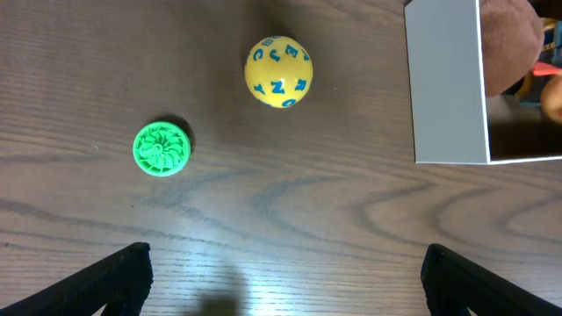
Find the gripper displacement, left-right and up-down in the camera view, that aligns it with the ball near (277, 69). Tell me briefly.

Approximately 0.4 cm to the left and 3.3 cm up.

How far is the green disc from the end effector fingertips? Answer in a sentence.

The green disc is 21.0 cm away.

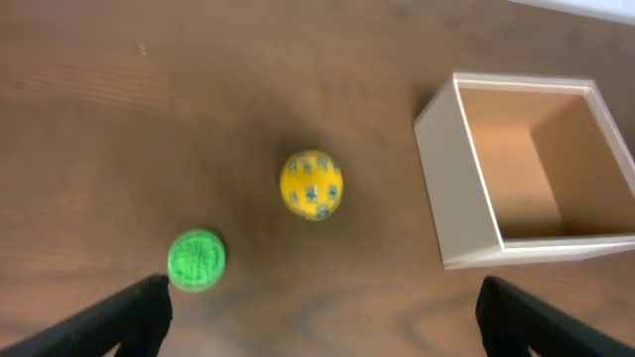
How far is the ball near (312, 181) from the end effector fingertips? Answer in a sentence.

The ball near (312, 181) is 21.7 cm away.

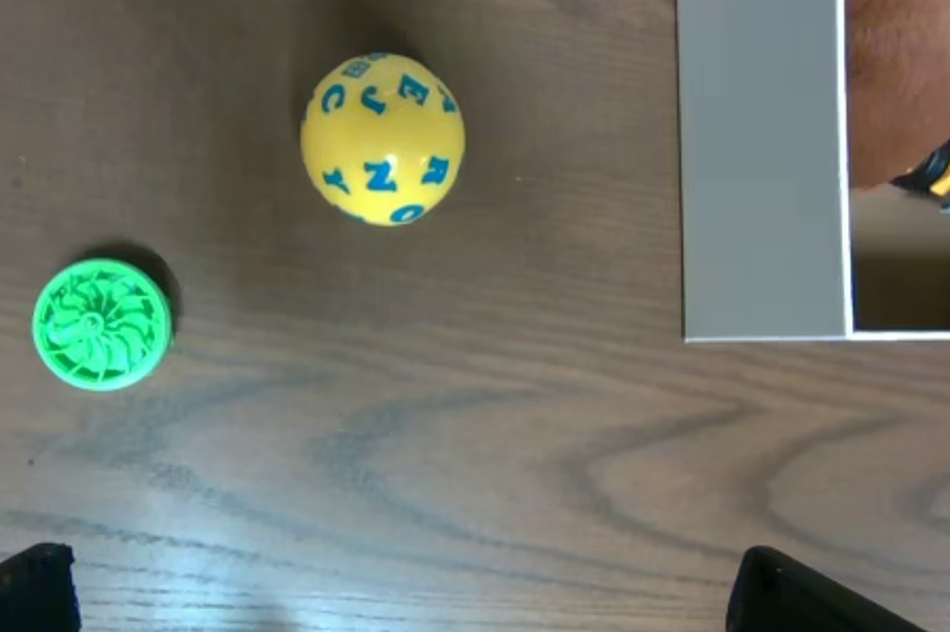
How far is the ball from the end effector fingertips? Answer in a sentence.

The ball is 18.7 cm away.

